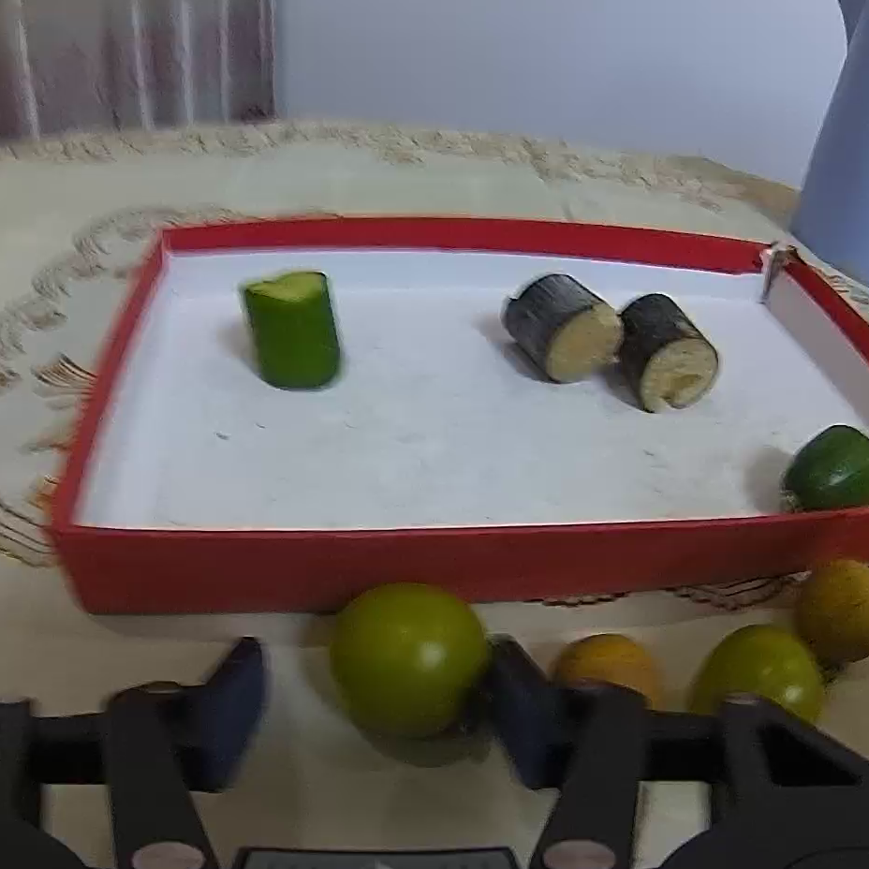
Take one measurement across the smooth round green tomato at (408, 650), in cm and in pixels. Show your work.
Real span ≈ 3.2 cm
Edges: (396, 734), (419, 583)
Span in the image = √((419 - 396)² + (734 - 583)²) = 153 px
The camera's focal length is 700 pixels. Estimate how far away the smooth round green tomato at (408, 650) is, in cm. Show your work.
Distance = focal length · real span / span in the image = 700 · 3.2 / 153 = 14.6 cm
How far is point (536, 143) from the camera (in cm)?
55.2
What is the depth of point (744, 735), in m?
0.079
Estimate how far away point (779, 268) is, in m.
0.319
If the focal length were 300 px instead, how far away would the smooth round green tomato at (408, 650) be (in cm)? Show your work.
Distance = focal length · real span / span in the image = 300 · 3.2 / 153 = 6.3 cm
